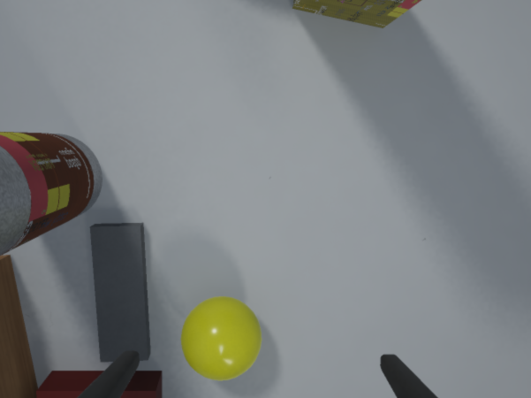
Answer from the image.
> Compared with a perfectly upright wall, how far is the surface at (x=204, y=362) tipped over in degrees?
65
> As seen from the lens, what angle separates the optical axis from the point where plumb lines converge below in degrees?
9
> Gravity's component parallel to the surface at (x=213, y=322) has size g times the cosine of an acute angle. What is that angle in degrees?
42
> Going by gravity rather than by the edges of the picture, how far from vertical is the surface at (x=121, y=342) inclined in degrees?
90
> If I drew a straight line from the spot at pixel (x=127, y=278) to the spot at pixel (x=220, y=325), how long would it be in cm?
6.2
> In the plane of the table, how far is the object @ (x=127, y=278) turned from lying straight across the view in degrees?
90
